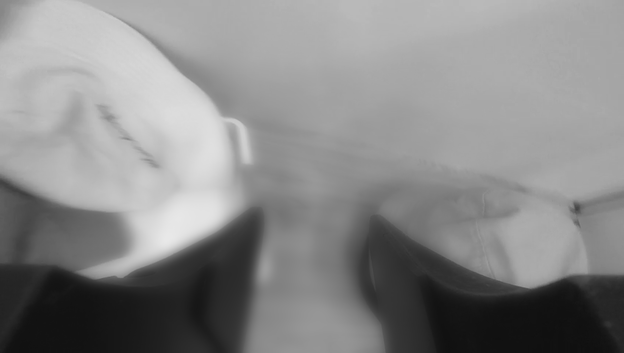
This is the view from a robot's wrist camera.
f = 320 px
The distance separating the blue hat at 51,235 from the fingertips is 32.5 cm.
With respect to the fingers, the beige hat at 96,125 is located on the left.
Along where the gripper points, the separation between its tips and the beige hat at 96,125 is 17.0 cm.
